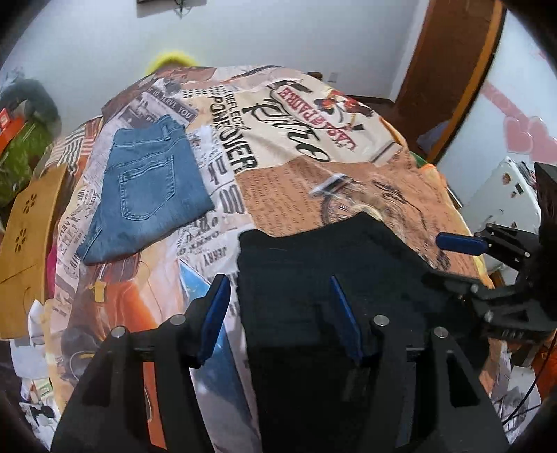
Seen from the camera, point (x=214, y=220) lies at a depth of 28.0cm.
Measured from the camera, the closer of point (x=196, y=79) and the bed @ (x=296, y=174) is the bed @ (x=296, y=174).
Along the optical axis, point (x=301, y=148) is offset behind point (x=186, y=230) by 6.7cm.
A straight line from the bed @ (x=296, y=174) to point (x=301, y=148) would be 6.2cm long.
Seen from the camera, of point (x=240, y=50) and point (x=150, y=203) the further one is point (x=240, y=50).
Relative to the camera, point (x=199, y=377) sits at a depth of 14.8cm.
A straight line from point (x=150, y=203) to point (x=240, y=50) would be 134.8cm long.
